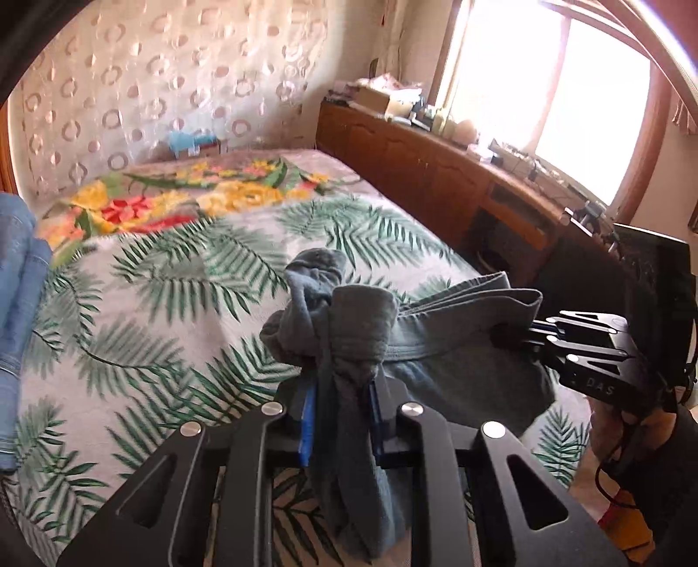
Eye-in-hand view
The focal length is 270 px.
Guess how far the palm-leaf bedcover at [153, 305] is from the lens. Report lengths in centimetres. Tell me briefly. Maybe 19.7 cm.
What's the distance between the palm-leaf bedcover at [153, 305] and the long wooden cabinet at [415, 175] in centimetres? Tell me briefly. I get 145.4 cm.
the depth at the point at [543, 252] in centimetres? Tell me briefly. The camera is 62.7 cm from the point at [543, 252].
Find the distance between the point at [438, 236] and the small blue box at [192, 142]. Report lengths in centimetres. Tell me briefly. Best guess: 162.6 cm.
